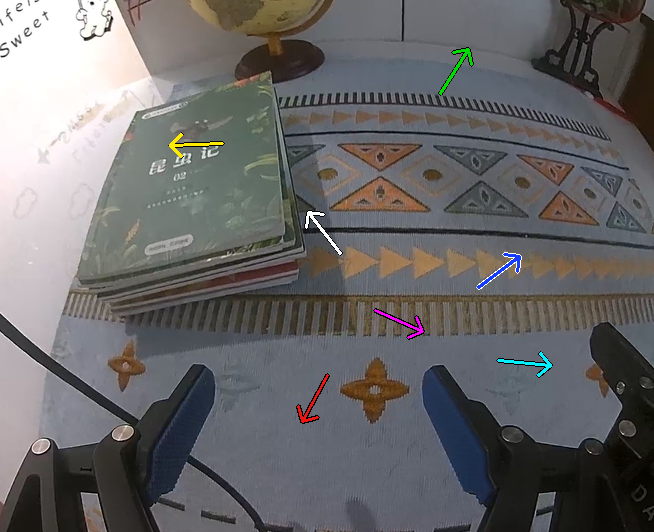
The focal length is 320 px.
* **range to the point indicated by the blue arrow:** 23 cm.
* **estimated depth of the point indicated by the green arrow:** 43 cm.
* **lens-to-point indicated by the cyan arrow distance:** 19 cm.
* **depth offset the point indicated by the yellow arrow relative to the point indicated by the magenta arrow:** 4 cm.
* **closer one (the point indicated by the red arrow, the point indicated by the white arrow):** The point indicated by the red arrow.
